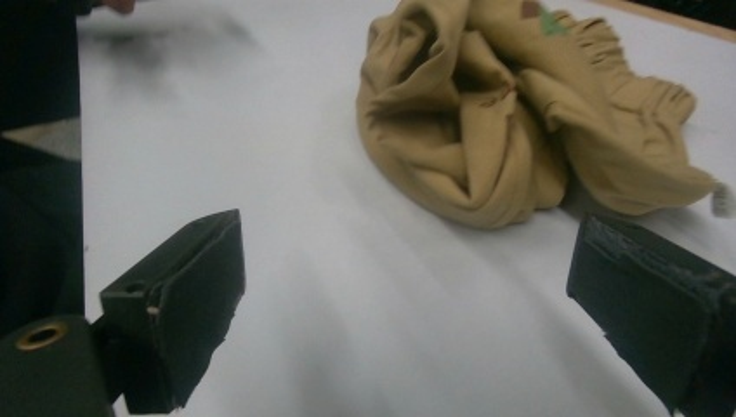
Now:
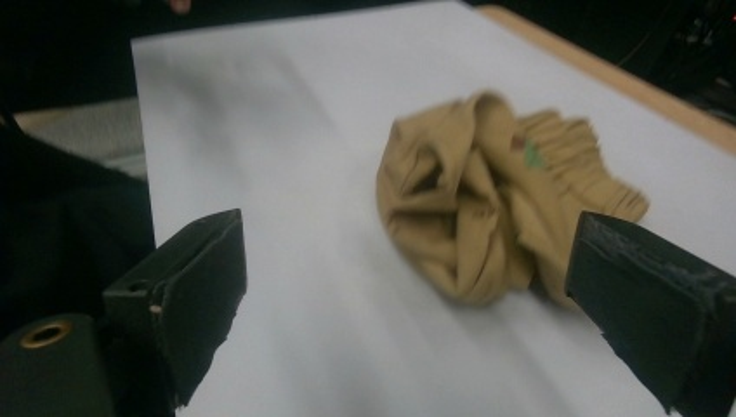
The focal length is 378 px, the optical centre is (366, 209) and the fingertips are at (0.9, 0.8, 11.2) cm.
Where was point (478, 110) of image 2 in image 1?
out of view
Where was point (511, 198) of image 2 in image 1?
[528, 80]
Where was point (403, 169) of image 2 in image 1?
[384, 62]
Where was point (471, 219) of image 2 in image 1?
[479, 110]
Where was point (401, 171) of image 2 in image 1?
[382, 65]
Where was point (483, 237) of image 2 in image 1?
[498, 124]
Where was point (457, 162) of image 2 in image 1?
[454, 22]
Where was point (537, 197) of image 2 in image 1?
[564, 70]
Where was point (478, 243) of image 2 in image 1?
[492, 133]
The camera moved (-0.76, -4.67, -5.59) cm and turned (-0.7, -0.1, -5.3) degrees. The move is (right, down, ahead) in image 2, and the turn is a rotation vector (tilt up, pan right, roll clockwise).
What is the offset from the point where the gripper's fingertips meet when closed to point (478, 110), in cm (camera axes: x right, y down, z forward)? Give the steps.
Same point in image 1: out of view, so can't triangulate
Depth ≈ 23.8 cm
Right of the camera = (x - centre x) * depth / focal length = (478 - 366) * 23.8 / 378 = 7.1 cm
Down from the camera = (y - centre y) * depth / focal length = (110 - 209) * 23.8 / 378 = -6.2 cm
From the fingertips = (right, down, depth) - fingertips = (7.1, -6.2, 23.8) - (0.9, 0.8, 11.2) = (6.2, -7.0, 12.6) cm
If I closed now, would that point be between the fingertips? no
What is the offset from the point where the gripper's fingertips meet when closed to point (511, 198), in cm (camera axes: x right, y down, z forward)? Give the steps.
Same point in image 1: (528, 80)
Lens distortion: small
Without the rotation = (528, 80) rotated by (0.7, 0.1, 5.3) degrees = (541, 90)
Parallax in y = 90 - 198 = -108 px
Pixels from centre = 90 - 209 = -119 px
Depth = (focal length * move down - pixels from centre * move ahead) / parallax = (378 * (-4.67) - (-119) * (-5.59)) / (-108) = (-1765.26 - 665.21) / (-108) = -2430.47 / (-108) = 22.5 cm
Right of the camera = (x - centre x) * depth / focal length = (511 - 366) * 22.5 / 378 = 8.6 cm
Down from the camera = (y - centre y) * depth / focal length = (198 - 209) * 22.5 / 378 = -0.7 cm
From the fingertips = (right, down, depth) - fingertips = (8.6, -0.7, 22.5) - (0.9, 0.8, 11.2) = (7.7, -1.5, 11.3) cm
If I closed now, would that point be between the fingertips? no
